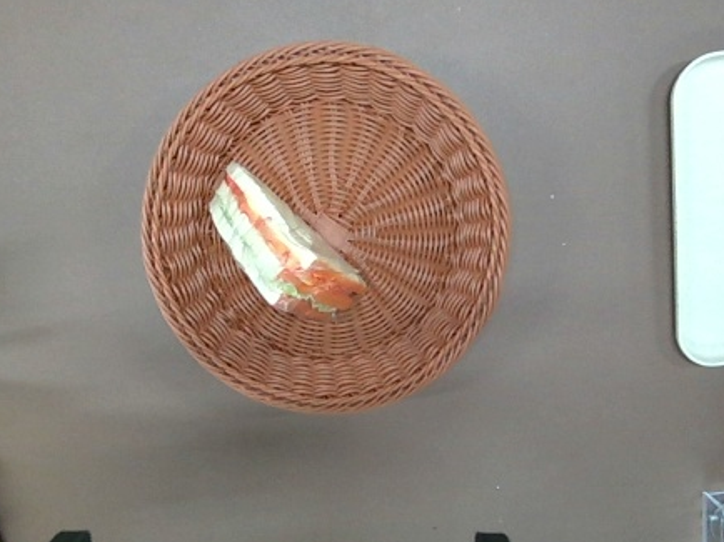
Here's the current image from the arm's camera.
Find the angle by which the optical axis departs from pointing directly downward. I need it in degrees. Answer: About 7 deg
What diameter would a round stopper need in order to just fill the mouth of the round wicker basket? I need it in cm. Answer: About 27.4 centimeters
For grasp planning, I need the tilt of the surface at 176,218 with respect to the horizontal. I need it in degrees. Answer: About 55 deg
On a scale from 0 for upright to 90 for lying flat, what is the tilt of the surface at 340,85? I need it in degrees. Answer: About 38 deg
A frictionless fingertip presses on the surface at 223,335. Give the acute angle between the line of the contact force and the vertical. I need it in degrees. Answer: About 53 deg
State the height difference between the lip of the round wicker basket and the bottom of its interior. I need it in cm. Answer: About 4.3 centimeters
